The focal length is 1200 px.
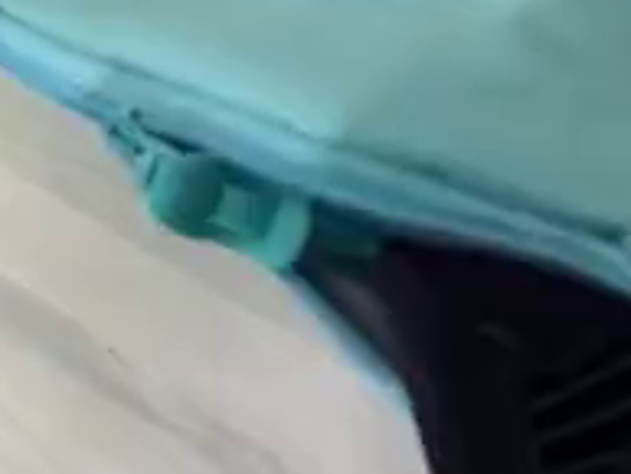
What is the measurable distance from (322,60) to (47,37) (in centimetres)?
5.7

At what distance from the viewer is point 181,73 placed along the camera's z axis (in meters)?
0.22

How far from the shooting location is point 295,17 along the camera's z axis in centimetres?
22.6

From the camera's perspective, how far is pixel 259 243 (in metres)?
0.22

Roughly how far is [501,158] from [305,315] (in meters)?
0.16

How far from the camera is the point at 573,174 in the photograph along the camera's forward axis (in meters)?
0.20

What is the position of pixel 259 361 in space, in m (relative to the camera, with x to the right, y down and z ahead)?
(-0.017, 0.037, 0.365)

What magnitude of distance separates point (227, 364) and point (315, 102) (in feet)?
0.59

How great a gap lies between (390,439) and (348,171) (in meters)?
0.17

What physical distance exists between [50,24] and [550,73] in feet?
0.31

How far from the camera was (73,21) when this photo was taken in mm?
233

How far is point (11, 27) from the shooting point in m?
0.24

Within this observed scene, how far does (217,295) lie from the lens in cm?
36.6

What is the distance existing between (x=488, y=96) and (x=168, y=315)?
19.4cm

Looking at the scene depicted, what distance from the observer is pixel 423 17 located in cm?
22.4

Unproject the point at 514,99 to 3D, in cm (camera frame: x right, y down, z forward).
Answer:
(3.3, -2.3, 21.0)

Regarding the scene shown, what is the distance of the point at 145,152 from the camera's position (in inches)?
8.66

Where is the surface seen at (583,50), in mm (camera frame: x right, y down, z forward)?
(46, -33, 222)
